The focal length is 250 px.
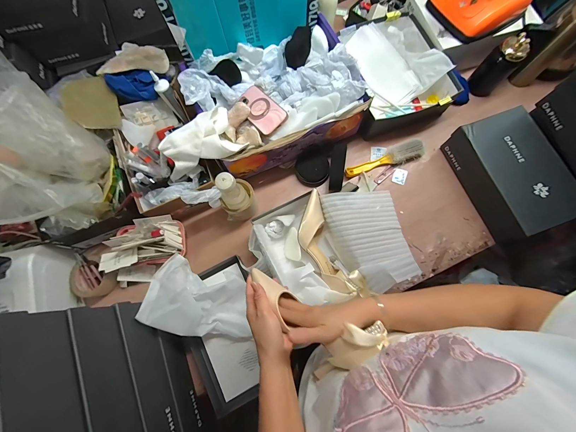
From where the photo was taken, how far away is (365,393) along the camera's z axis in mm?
265

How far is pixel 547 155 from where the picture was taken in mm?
612

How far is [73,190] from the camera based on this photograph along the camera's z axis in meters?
0.546

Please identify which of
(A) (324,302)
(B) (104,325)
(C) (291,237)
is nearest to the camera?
(B) (104,325)

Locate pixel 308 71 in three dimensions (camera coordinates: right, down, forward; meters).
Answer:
(0.049, -0.342, 0.595)

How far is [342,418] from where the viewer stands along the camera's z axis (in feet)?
0.853

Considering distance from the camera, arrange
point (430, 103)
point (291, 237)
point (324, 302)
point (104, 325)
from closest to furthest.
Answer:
point (104, 325) < point (324, 302) < point (291, 237) < point (430, 103)

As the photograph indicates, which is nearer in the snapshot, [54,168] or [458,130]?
[54,168]

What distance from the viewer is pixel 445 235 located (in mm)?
656

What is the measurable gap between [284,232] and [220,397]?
404mm

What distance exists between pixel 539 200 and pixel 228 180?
697 mm

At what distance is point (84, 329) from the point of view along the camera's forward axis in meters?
0.382

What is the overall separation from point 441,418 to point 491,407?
0.129ft

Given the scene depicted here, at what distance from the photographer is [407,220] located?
0.672 meters

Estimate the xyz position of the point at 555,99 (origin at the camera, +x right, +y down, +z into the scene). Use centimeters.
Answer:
(62.2, -27.0, 58.5)

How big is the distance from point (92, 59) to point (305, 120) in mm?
657

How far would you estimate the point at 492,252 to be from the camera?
0.815 meters

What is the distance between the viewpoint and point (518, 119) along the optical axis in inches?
24.62

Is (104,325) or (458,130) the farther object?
(458,130)

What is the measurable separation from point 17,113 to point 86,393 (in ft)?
1.659

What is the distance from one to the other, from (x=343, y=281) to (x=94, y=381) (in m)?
0.458

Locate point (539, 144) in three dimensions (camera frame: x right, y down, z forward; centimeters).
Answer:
(61.3, -17.4, 61.6)

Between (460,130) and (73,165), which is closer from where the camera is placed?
(73,165)
